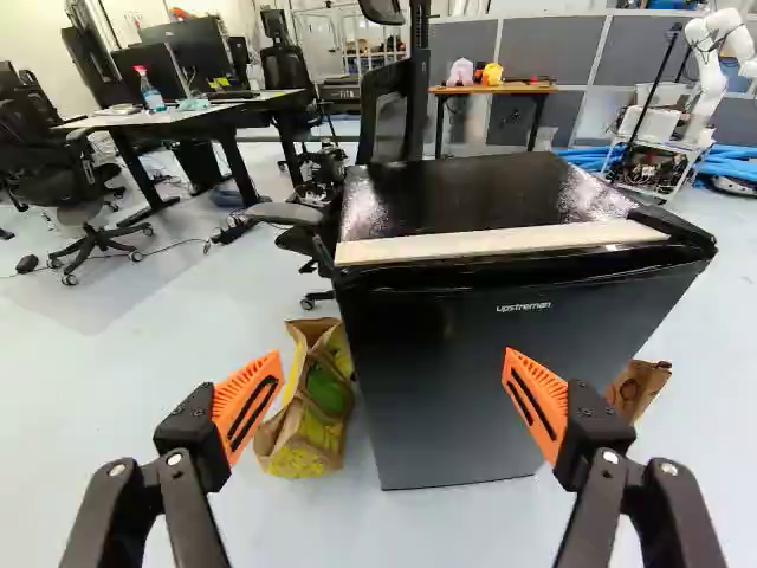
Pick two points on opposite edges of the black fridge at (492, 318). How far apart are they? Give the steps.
Physical size ≈ 45.0 cm
Endpoints: (347, 328), (671, 308)
Size in the image = √((671 - 347)² + (328 - 308)²) = 325 px
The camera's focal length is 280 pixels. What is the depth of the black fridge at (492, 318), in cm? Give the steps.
Distance = focal length × physical size / size in the image = 280 × 45.0 / 325 = 38.8 cm
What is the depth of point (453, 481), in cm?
80.7
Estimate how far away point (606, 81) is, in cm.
242.0
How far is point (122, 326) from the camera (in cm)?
145.1
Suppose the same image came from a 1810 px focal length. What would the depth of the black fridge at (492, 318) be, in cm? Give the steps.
Distance = focal length × physical size / size in the image = 1810 × 45.0 / 325 = 250.6 cm
